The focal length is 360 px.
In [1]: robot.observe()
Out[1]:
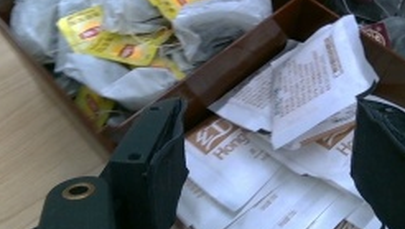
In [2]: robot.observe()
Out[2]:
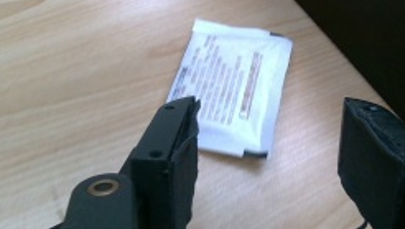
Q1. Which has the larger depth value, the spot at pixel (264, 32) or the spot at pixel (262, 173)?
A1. The spot at pixel (264, 32).

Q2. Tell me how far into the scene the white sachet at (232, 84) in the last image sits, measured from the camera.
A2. Approximately 15.9 cm.

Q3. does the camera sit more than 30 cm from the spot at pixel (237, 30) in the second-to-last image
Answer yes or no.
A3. No.

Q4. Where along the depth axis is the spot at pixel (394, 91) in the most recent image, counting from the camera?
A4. Approximately 15.5 cm.

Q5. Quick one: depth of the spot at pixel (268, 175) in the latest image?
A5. Approximately 14.6 cm.

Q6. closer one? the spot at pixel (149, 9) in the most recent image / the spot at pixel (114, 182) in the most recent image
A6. The spot at pixel (114, 182) in the most recent image.

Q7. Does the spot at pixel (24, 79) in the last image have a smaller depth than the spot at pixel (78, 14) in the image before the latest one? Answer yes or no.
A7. Yes.

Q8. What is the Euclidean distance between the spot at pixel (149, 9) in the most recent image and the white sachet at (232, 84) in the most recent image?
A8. Approximately 6.5 cm.

